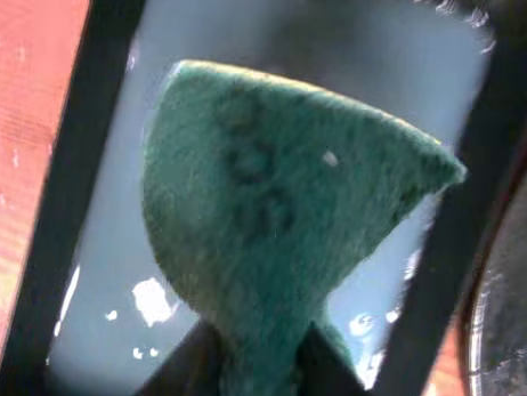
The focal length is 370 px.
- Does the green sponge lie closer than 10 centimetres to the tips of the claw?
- yes
